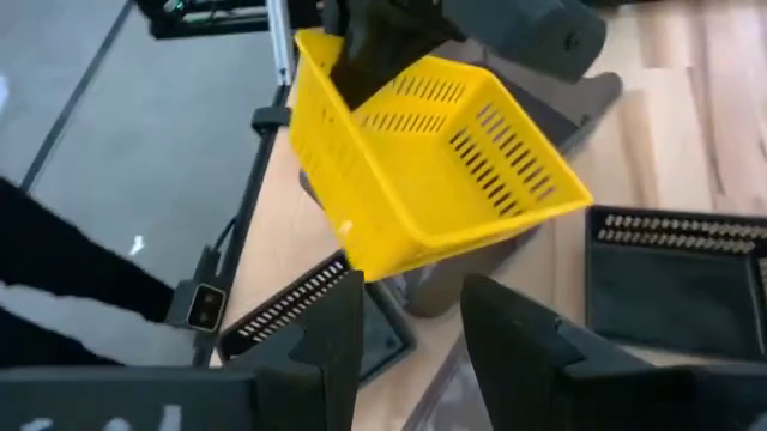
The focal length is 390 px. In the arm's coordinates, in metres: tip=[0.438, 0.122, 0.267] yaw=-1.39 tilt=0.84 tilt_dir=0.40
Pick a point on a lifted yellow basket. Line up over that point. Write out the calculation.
Lifted yellow basket: pixel (432, 156)
Where the gripper would land: (463, 371)
Gap right in the picture ≈ -0.004 m
Gap up in the picture ≈ 0.129 m
Picture right, in the arm's axes = (cos(yaw), sin(yaw)) = (cos(-1.39), sin(-1.39)) = (0.180, -0.984)
Picture up, in the arm's axes = (-sin(yaw), cos(yaw)) = (0.984, 0.180)
Move = gap right · picture right + gap up · picture up = -0.004 · (0.180, -0.984) + 0.129 · (0.984, 0.180) = (0.126, 0.027) m
Target = tip + move = (0.438, 0.122) + (0.126, 0.027) = (0.564, 0.149) m
Distance to move = √(0.126² + 0.027²) = 0.129 m
Lined up to begin with (within 0.02 m)? 0.129 ≥ 0.02, so no
